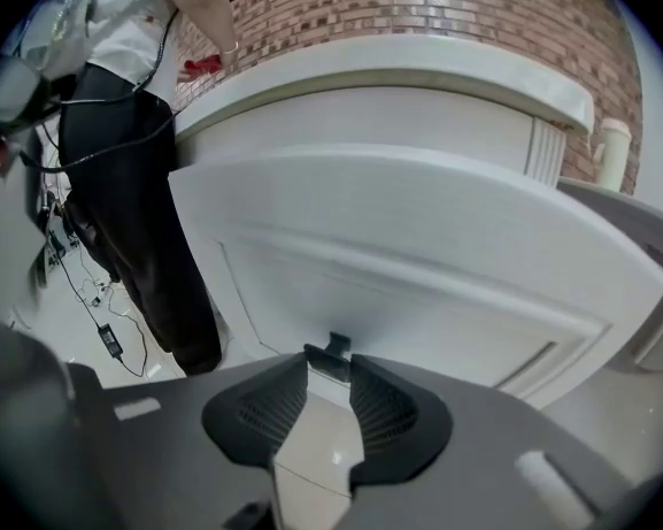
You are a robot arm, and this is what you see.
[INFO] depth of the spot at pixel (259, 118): 23.0 centimeters
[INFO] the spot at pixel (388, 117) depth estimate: 16.6 centimeters
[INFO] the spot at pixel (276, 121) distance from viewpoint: 22.3 centimeters
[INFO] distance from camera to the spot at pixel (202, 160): 33.1 centimeters
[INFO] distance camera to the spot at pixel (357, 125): 18.6 centimeters
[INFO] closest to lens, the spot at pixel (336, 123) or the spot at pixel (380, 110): The spot at pixel (380, 110)
